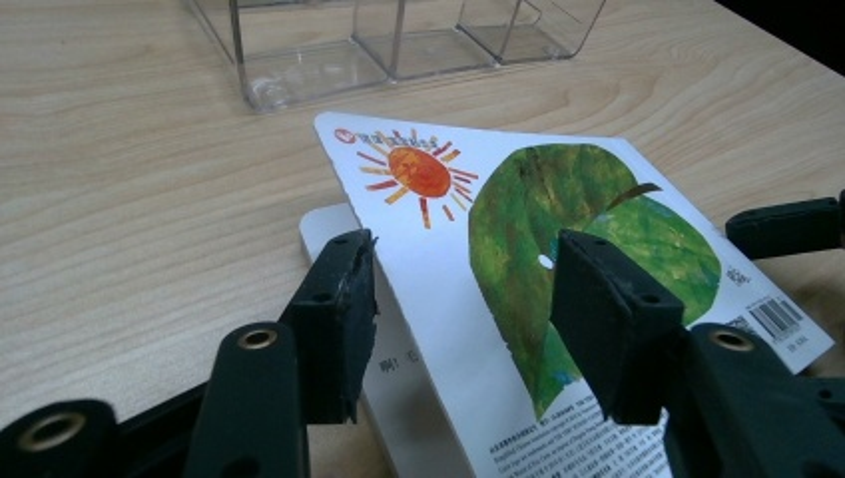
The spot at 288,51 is 0.000 m above the work surface.
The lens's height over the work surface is 0.142 m.
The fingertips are 0.052 m off the work surface.
